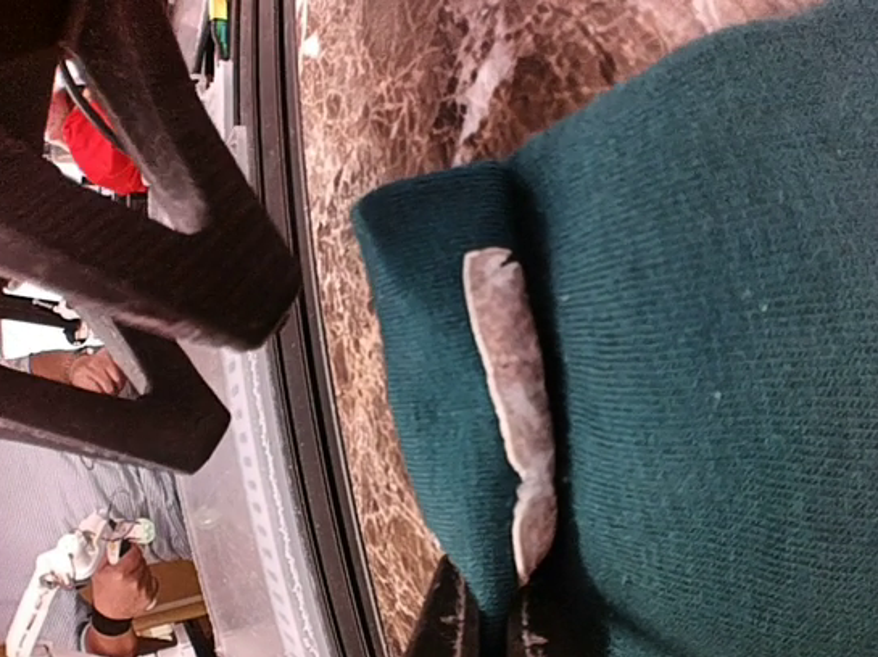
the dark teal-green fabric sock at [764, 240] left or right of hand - Right.
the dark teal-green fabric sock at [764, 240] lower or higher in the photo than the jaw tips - Higher.
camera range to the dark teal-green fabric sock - 4.5 cm.
